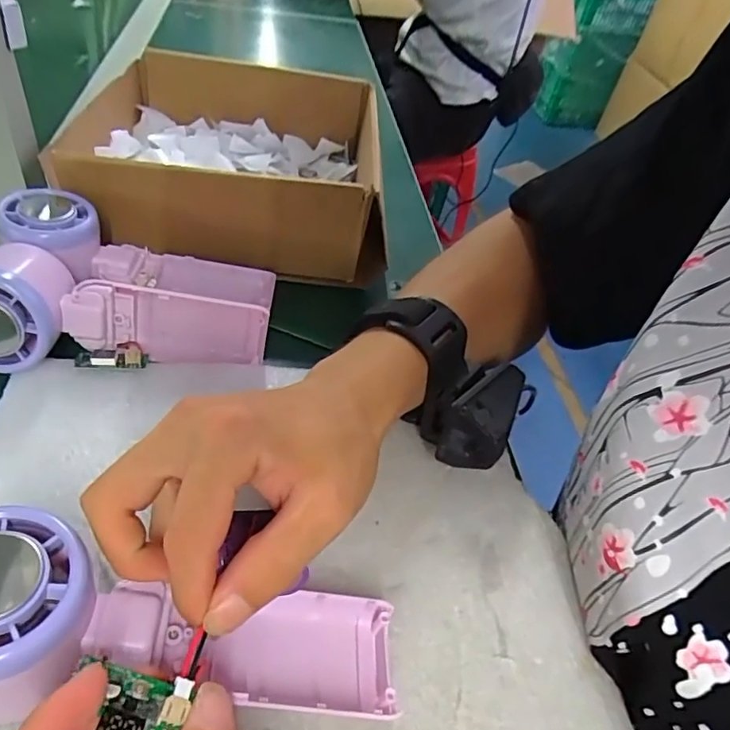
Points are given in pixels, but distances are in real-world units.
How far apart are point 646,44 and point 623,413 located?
9.040 feet

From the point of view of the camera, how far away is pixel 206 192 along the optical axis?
1.132ft

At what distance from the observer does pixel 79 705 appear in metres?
0.131

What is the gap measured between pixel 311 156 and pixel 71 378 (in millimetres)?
317

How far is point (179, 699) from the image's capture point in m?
0.149

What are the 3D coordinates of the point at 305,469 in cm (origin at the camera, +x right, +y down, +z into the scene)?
(-2.2, 3.7, 18.7)

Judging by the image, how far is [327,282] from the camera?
399 millimetres

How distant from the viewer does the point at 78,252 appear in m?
0.310

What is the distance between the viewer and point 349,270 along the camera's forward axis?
0.392 m

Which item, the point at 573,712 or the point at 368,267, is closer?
the point at 573,712

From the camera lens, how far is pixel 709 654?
0.198 m

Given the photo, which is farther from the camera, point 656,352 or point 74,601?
point 656,352

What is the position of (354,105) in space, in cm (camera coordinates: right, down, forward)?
(-1.5, -24.6, 55.4)

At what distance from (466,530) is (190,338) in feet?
0.600

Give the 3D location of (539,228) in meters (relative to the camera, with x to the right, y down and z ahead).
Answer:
(0.094, -0.074, 0.328)

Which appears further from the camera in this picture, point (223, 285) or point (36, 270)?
point (223, 285)

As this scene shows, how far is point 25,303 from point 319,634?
0.212m

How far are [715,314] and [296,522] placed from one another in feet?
0.553

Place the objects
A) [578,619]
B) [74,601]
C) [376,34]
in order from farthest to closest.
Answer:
1. [376,34]
2. [578,619]
3. [74,601]

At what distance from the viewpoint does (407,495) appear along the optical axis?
0.890ft

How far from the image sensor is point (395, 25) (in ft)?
4.744

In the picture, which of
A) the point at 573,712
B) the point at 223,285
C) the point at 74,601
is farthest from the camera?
the point at 223,285

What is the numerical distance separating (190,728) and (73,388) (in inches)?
7.58
